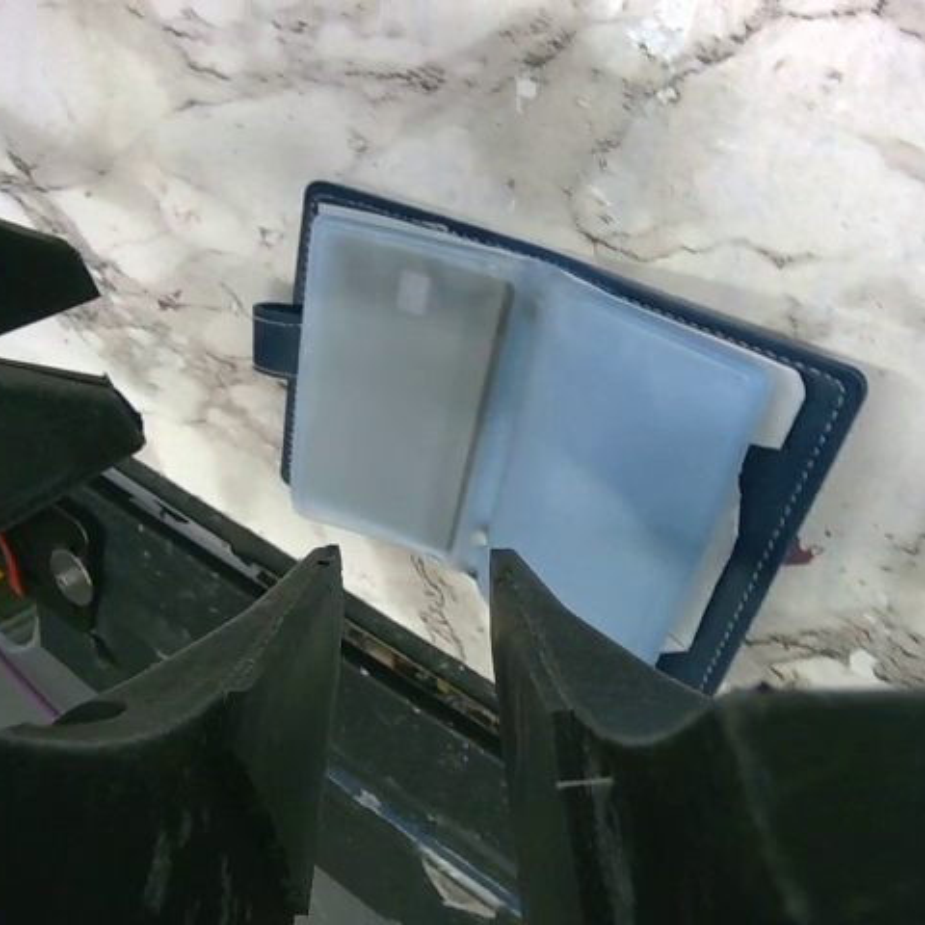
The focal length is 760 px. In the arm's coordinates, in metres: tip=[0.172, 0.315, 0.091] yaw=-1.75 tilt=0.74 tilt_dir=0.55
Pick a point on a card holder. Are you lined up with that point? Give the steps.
Card holder: pixel (496, 394)
Going straight down, the gripper lands at: (544, 473)
Offset right in the image ≈ -0.016 m
Offset up in the image ≈ 0.019 m
Image right, in the arm's axes = (cos(yaw), sin(yaw)) = (cos(-1.75), sin(-1.75)) = (-0.178, -0.984)
Image up, in the arm's axes = (-sin(yaw), cos(yaw)) = (0.984, -0.178)
Move = offset right * image right + offset up * image up = -0.016 * (-0.178, -0.984) + 0.019 * (0.984, -0.178) = (0.022, 0.012) m
Goal = tip + move = (0.172, 0.315) + (0.022, 0.012) = (0.194, 0.327) m
Length of the move = sqrt(0.022^2 + 0.012^2) = 0.025 m
Lined up (within 0.02 m)? 0.025 >= 0.02, so no
